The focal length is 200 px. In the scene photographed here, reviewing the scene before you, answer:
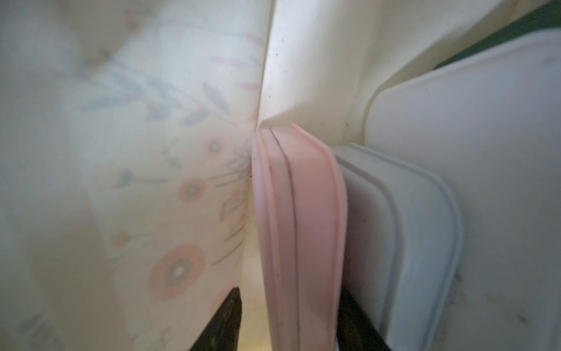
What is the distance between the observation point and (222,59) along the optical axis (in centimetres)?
8.6

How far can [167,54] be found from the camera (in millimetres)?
73

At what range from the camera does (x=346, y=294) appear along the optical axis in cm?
8.4

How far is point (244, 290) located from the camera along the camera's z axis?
0.644 ft

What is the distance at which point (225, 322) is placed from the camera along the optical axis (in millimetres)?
72

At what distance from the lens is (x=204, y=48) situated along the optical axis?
0.261 feet

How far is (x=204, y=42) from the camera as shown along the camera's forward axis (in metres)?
0.08

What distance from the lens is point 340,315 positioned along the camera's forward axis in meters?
0.08

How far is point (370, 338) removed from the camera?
6.3cm
